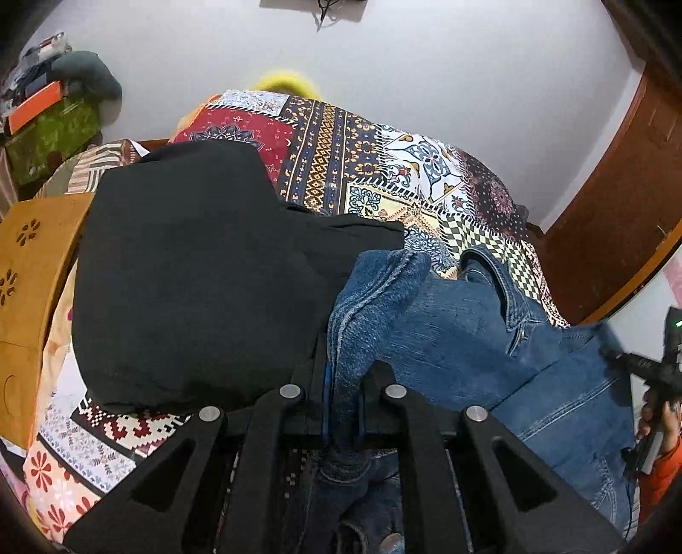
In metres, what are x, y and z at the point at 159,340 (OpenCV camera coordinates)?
(-0.083, 0.030, 0.096)

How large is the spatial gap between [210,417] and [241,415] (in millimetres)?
11

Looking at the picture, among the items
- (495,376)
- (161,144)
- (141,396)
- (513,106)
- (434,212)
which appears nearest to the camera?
(141,396)

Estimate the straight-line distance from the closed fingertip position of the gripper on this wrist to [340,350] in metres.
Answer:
0.04

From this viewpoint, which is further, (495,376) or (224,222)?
(495,376)

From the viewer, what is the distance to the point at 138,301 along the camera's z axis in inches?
4.04

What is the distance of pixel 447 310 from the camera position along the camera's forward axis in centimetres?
16.3

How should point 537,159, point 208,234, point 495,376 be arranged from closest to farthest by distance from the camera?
point 208,234 → point 495,376 → point 537,159

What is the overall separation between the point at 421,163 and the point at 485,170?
26.0 centimetres

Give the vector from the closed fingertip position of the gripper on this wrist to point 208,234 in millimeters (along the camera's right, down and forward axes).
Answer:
(-81, -60, 14)

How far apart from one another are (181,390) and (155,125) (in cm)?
140.7

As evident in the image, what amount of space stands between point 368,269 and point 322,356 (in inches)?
1.78

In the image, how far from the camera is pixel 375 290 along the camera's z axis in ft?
0.35

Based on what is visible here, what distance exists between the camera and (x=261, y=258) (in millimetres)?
141

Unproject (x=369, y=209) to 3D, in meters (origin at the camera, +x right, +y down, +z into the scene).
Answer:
(0.039, -0.091, 0.354)

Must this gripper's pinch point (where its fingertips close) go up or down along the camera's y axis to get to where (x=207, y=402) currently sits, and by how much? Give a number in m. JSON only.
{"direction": "down", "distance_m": 0.028}

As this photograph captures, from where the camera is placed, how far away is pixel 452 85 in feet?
3.00

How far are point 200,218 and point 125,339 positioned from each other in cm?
9.0

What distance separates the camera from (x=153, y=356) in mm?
94

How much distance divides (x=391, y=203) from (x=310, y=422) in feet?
1.15

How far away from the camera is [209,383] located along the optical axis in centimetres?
10.2

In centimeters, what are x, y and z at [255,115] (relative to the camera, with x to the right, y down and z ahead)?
(-13.1, -24.5, 33.2)

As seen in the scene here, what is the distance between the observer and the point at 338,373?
0.291 feet

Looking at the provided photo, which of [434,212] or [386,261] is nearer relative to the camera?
[386,261]

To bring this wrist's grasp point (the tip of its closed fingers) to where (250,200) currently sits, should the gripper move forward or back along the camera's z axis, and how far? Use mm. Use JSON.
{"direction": "forward", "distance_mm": 43}

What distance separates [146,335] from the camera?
9.5 centimetres
